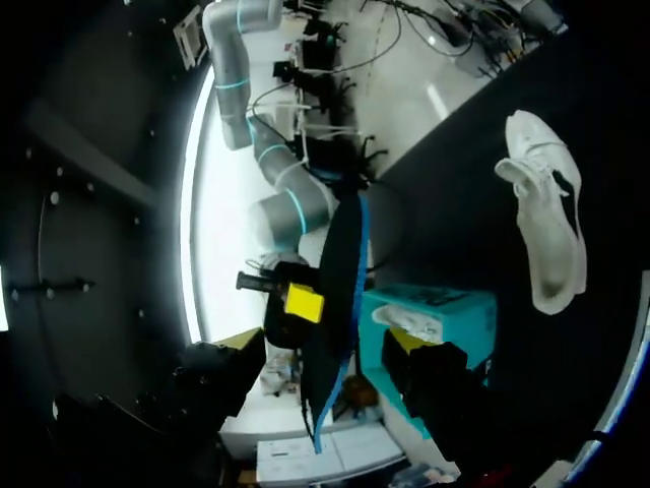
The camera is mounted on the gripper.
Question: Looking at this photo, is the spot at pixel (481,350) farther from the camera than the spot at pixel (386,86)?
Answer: no

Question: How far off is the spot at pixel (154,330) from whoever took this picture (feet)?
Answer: 7 ft

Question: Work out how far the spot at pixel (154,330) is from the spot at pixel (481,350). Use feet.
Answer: 11 ft

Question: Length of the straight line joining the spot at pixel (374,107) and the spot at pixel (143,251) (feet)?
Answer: 12 ft

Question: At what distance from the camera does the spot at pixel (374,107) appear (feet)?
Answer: 7 ft

